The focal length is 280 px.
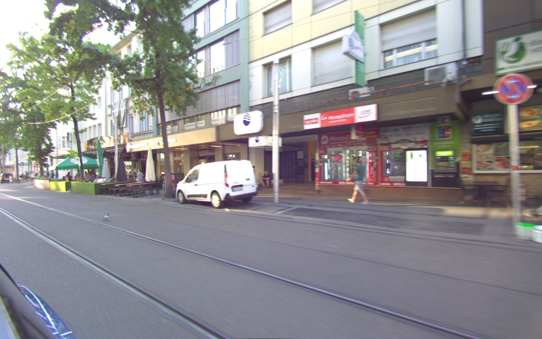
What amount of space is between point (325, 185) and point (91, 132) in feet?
113

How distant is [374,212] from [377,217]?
0.71 m

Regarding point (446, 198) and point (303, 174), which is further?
point (303, 174)

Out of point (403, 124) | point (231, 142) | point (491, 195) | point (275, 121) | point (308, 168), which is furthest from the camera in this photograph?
point (308, 168)

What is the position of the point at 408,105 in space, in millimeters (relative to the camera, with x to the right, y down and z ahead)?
(4591, -1976, 9098)

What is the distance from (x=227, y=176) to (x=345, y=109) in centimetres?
505

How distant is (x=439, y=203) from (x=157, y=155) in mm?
21726

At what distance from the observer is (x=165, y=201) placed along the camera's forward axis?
45.9 feet

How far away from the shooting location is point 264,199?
13.0 meters

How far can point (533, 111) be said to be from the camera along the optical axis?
28.4ft

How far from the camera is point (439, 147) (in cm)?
1072

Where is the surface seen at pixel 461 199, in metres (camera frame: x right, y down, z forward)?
(6.99, 1.07, 10.09)

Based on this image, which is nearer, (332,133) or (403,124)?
(403,124)

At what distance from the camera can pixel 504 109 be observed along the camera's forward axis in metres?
9.00

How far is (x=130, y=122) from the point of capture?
29039 mm

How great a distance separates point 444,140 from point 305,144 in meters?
8.45

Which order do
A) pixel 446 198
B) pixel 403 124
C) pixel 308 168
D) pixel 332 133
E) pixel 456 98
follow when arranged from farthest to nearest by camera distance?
pixel 308 168
pixel 332 133
pixel 403 124
pixel 446 198
pixel 456 98

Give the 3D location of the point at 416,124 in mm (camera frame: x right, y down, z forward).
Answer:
(5980, -1713, 11245)

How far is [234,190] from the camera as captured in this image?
1093 cm

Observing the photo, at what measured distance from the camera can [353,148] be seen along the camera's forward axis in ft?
42.5

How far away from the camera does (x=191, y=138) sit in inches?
668

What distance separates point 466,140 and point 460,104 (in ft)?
7.23
